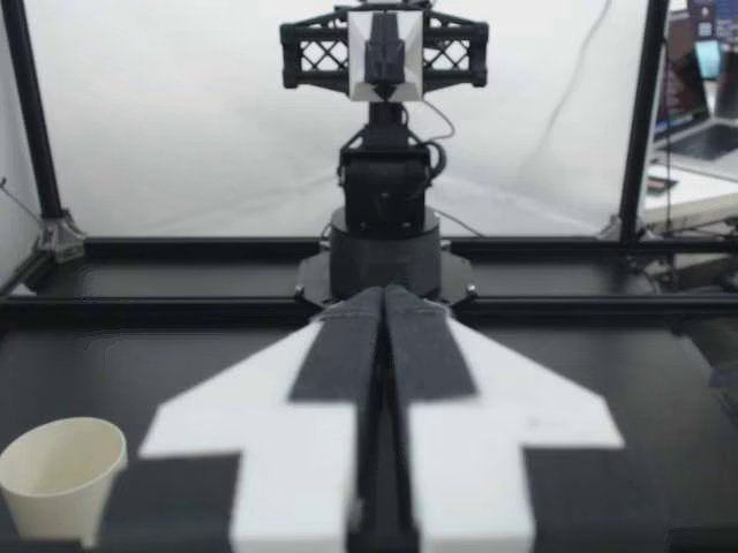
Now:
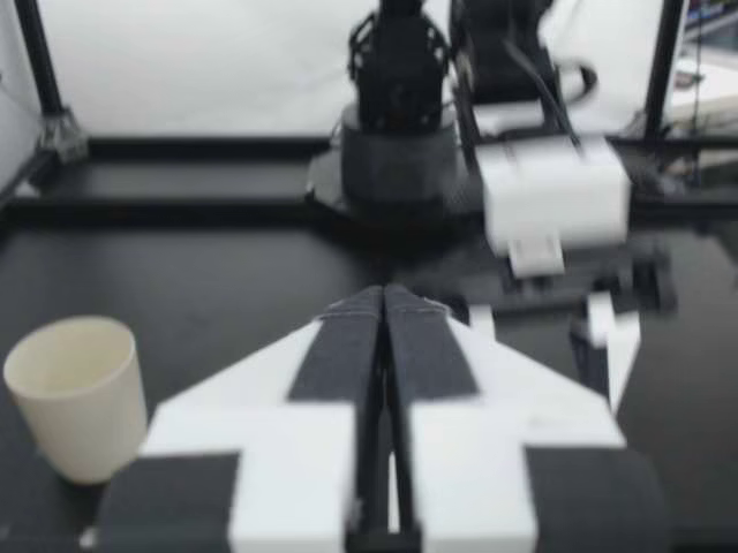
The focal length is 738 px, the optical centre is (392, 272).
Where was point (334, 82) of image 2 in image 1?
[325, 188]
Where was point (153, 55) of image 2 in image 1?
[152, 162]
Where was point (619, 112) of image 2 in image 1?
[596, 217]
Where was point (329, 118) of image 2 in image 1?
[319, 221]
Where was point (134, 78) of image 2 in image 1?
[132, 183]
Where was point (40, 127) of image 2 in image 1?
[39, 228]
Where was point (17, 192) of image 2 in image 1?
[14, 293]
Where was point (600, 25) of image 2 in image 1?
[574, 136]
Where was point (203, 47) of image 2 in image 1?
[199, 155]
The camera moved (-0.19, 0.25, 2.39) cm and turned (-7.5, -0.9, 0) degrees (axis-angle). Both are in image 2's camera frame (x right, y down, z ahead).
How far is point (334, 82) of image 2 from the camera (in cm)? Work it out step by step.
Match in image 1: (325, 188)
Lens distortion: small
Without the rotation = (325, 188) rotated by (7.5, 0.9, 0) degrees = (335, 88)
Parallax in y = 88 - 82 = 6 px, too small to triangulate
Estimated depth: about 93.9 cm
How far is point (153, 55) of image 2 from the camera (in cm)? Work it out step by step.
Match in image 1: (152, 162)
Lens distortion: small
Without the rotation = (152, 162) rotated by (7.5, 0.9, 0) degrees = (158, 62)
Parallax in y = 62 - 55 = 7 px, too small to triangulate
Estimated depth: about 90.9 cm
